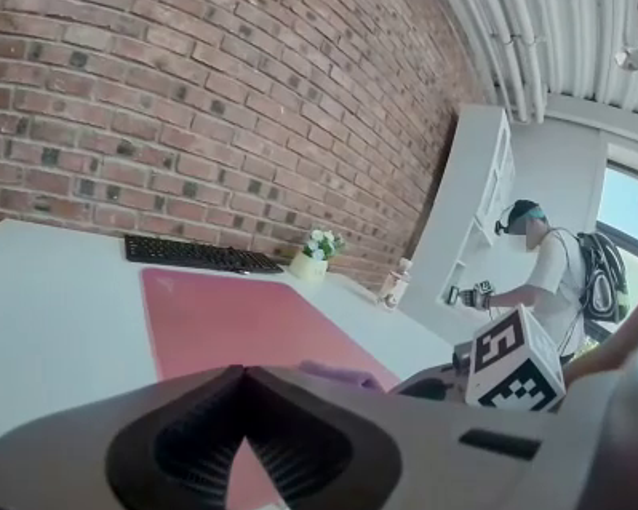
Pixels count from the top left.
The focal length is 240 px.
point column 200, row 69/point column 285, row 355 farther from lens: Point column 200, row 69.
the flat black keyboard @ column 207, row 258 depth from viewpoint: 55 cm.
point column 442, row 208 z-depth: 144 cm.
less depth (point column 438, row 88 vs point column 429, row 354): Point column 429, row 354.
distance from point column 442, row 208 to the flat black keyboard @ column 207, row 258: 138 cm.
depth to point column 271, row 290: 59 cm.
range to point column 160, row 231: 55 cm.
